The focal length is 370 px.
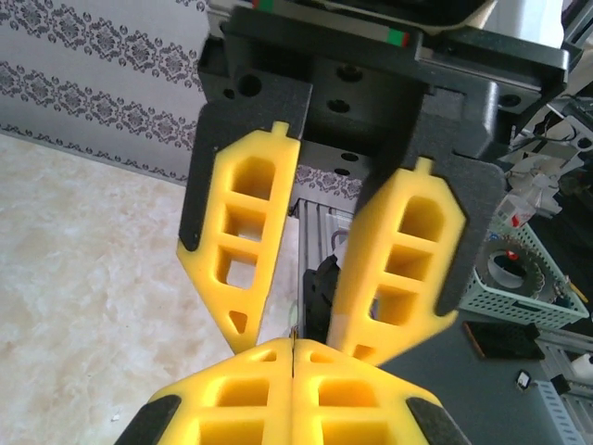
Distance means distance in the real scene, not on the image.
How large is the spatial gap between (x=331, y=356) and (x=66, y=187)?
68.4 cm

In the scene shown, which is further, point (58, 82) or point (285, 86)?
point (58, 82)

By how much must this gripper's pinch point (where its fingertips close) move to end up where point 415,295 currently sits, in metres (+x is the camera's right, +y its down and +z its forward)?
(0.033, -0.015, 0.005)

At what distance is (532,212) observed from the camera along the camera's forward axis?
2.615 ft

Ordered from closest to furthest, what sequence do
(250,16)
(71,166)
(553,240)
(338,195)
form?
(250,16)
(71,166)
(338,195)
(553,240)

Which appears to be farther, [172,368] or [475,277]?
[475,277]

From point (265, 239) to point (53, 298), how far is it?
0.503 metres

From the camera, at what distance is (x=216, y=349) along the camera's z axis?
1.665ft

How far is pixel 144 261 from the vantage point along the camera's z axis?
0.573 metres

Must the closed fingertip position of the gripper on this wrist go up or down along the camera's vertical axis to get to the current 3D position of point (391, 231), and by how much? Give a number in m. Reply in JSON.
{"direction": "up", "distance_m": 0.033}

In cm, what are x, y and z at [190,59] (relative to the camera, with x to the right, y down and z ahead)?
(-17.8, -29.5, 64.5)

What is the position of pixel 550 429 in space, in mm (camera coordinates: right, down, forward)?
(431, 338, 597)

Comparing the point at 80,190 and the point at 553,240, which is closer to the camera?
the point at 80,190

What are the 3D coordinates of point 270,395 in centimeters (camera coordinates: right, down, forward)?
(-0.4, 3.1, 6.6)

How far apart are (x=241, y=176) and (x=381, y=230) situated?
0.041m

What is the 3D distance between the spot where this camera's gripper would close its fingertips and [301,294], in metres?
0.542

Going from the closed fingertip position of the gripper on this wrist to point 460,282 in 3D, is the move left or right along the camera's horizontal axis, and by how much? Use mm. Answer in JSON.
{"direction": "right", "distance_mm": 44}

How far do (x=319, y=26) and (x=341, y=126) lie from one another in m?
0.035

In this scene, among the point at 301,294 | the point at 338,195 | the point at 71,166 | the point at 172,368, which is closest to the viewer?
the point at 172,368

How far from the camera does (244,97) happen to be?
0.316 feet

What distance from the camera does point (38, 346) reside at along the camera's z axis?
0.435m

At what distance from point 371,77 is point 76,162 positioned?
0.727 metres

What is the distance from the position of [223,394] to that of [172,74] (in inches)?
27.45

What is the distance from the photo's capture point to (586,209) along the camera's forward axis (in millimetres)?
3262

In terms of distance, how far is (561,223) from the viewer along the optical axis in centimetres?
341.0

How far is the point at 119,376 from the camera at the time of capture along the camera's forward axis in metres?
0.441

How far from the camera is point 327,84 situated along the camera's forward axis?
0.104 meters
